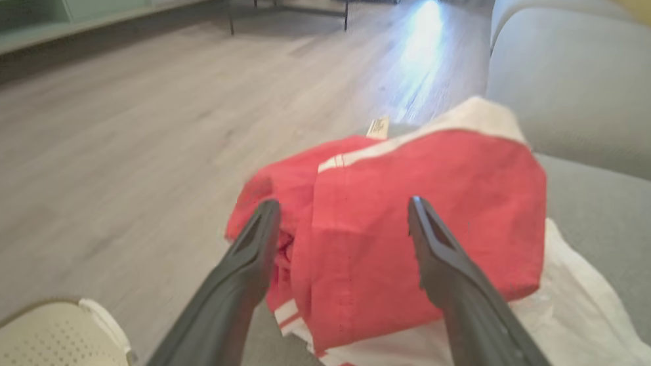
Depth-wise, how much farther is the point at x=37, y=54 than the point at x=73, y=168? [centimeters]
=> ~69.3 centimeters
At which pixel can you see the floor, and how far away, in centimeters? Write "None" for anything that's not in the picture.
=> x=86, y=128, 108.9 centimeters
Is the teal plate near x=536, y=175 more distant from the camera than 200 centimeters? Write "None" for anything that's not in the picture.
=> None
